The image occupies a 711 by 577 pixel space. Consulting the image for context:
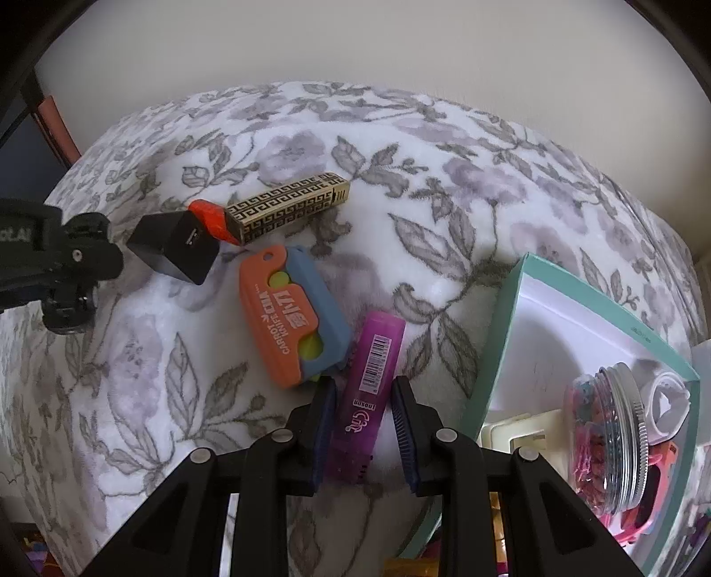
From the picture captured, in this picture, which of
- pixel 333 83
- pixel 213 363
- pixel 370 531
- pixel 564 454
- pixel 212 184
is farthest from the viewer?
pixel 333 83

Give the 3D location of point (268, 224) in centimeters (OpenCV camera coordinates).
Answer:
(-4.9, -4.7, 13.5)

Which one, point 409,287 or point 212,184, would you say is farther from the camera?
point 212,184

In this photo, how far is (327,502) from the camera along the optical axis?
10.5 centimetres

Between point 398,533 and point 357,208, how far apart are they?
7.38 inches

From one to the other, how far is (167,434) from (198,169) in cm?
22.5

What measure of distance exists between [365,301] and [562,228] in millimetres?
170

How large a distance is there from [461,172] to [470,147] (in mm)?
47

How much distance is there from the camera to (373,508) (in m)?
0.103

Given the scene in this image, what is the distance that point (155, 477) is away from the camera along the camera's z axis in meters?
0.103

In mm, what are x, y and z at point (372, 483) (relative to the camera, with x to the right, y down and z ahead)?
(5, 79, 109)

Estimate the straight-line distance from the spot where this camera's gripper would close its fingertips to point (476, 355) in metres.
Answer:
0.060

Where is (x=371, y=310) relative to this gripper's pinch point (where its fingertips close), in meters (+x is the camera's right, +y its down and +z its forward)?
(0.005, -0.038, 0.012)

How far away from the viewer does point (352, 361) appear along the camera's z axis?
122 mm

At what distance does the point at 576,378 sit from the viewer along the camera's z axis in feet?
0.395

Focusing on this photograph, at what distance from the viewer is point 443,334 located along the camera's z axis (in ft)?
0.446

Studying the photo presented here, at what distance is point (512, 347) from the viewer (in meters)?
0.130

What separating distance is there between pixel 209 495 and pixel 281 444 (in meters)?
0.027

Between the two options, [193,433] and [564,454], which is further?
[193,433]

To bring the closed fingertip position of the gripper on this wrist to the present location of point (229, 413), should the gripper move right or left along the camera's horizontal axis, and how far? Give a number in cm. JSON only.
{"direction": "left", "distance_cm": 6.8}

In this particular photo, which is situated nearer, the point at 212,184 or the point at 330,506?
the point at 330,506

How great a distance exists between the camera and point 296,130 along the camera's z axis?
209 millimetres

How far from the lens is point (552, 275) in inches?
4.77

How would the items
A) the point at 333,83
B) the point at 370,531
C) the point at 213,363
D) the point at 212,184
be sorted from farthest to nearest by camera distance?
the point at 333,83 > the point at 212,184 > the point at 213,363 > the point at 370,531

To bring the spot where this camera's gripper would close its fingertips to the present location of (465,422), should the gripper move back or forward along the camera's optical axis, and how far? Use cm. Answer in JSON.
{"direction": "back", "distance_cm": 1.8}

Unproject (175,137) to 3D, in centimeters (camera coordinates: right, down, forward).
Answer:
(-24.0, -22.7, 23.8)

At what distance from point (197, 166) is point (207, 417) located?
0.740 ft
